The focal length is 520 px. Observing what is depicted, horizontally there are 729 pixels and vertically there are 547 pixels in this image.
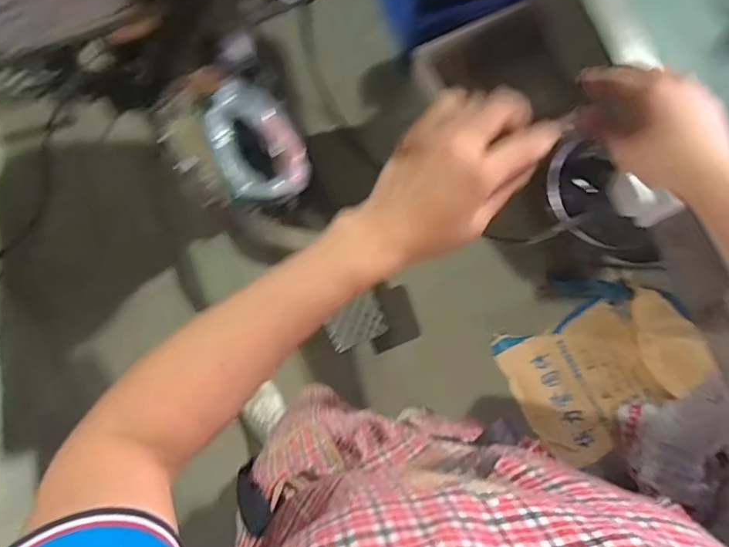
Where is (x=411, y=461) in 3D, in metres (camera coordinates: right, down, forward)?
(0.033, 0.134, 0.377)

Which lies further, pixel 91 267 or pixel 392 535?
pixel 91 267

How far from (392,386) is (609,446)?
0.55 meters

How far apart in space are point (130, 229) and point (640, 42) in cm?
129.4

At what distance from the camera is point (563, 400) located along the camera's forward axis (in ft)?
4.36

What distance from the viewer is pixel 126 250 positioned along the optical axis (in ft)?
4.77

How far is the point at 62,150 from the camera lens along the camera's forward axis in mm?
1388

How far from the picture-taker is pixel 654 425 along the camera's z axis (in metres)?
1.16

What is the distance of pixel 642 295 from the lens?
1456mm

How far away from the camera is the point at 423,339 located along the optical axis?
4.766ft

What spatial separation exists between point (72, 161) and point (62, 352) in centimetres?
51.9

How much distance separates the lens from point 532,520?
0.807 ft

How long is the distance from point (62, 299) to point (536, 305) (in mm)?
1288

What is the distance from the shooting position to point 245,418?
1.32 metres

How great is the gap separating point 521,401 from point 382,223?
1.16 m

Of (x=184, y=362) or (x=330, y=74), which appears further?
(x=330, y=74)

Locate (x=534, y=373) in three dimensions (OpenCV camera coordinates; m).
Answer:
(0.435, 0.255, 1.365)

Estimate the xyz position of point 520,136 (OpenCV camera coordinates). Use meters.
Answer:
(0.108, -0.095, 0.362)

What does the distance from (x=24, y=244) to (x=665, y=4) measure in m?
1.50

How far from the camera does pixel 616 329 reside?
4.524ft

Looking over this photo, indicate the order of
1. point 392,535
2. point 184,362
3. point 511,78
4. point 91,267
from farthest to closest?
point 91,267 → point 511,78 → point 184,362 → point 392,535

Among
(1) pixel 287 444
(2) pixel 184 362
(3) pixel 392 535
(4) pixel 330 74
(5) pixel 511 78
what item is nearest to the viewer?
(3) pixel 392 535

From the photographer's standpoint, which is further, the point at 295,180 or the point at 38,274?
the point at 38,274
